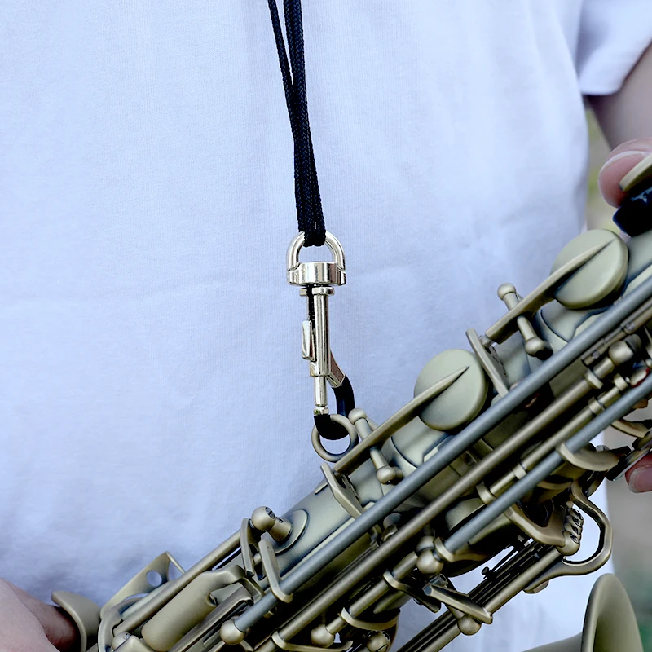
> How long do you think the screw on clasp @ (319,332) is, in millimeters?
Roughly 70 mm
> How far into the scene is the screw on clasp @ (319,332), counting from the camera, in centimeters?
Roughly 36.9 cm
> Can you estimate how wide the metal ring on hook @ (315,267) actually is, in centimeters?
Roughly 1.9 cm
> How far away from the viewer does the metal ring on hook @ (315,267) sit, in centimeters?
Roughly 36.3 cm
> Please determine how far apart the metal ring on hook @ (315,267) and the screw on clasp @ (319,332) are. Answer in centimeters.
Roughly 2.2 cm
